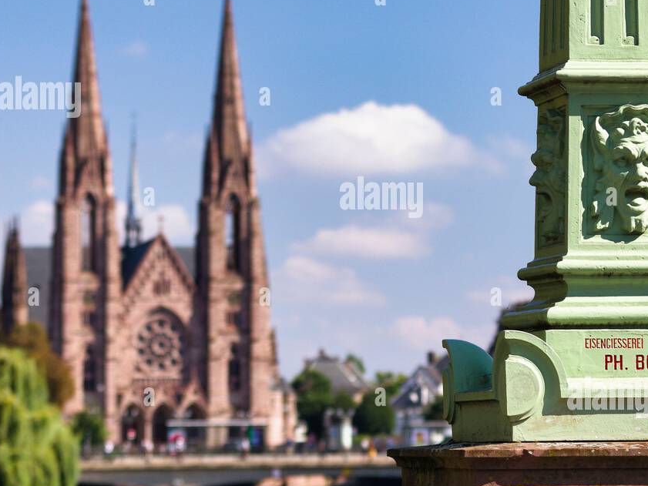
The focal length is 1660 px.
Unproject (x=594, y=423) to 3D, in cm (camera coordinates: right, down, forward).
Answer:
(104, 70, 639)

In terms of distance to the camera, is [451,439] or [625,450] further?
[451,439]

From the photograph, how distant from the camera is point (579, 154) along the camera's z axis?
669cm

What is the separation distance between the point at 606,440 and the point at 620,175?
1076mm

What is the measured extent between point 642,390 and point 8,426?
36.6m

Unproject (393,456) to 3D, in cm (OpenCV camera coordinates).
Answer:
(32, 97, 759)

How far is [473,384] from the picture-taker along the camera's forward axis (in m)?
7.13

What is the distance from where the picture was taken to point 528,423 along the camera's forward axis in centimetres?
635

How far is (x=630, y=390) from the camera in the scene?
21.2ft

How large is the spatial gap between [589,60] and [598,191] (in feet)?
1.79

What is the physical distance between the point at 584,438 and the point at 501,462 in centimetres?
42

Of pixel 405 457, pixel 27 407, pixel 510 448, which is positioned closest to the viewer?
pixel 510 448

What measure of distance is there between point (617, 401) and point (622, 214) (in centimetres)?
78

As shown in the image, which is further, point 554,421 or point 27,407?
point 27,407

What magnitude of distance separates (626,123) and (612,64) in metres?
0.25

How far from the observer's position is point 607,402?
643cm

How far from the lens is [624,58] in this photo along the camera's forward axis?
681 cm

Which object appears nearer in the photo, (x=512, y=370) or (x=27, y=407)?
(x=512, y=370)

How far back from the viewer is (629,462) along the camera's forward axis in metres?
6.15

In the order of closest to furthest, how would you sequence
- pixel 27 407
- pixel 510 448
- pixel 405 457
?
pixel 510 448, pixel 405 457, pixel 27 407

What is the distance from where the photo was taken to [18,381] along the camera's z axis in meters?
46.1

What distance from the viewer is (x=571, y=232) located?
667 centimetres

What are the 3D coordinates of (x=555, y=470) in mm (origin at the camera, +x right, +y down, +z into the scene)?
(858, 844, 6155)
